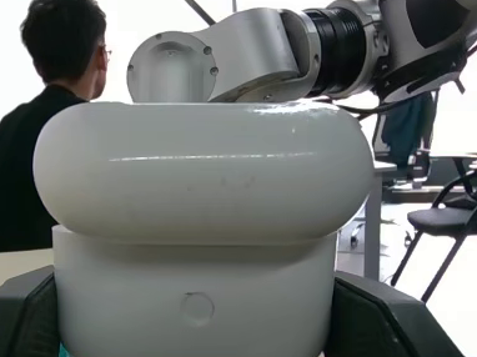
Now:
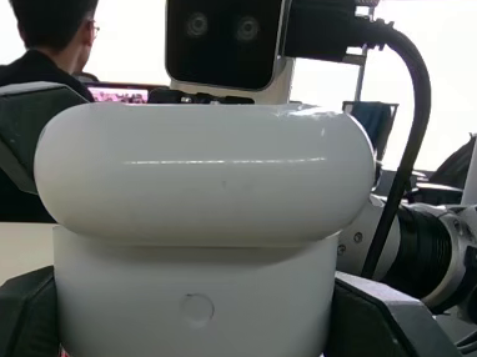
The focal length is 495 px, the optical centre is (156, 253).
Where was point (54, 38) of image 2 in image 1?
[69, 69]
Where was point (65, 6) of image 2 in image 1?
[76, 38]
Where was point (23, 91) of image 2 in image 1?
moved
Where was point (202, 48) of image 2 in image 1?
moved
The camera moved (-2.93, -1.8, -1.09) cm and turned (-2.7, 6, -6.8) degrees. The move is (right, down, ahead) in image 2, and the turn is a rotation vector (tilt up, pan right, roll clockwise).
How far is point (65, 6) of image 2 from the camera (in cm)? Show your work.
Same point in image 1: (76, 38)
Lens distortion: small
Without the rotation = (76, 38) rotated by (2.7, -6, 6.8) degrees = (48, -7)
Disparity in x = 48 - 65 = -17 px
Pixels from centre = 48 - 156 = -108 px
Depth = (focal length × move right - pixels from centre × move ahead) / disparity = (495 × (-2.93) - (-108) × (-1.09)) / (-17) = (-1450.35 - 117.72) / (-17) = -1568.07 / (-17) = 92.2 cm
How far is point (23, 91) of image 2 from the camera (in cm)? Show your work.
Same point in image 1: it moved, so can't triangulate
Estimated depth ≈ 13.1 cm
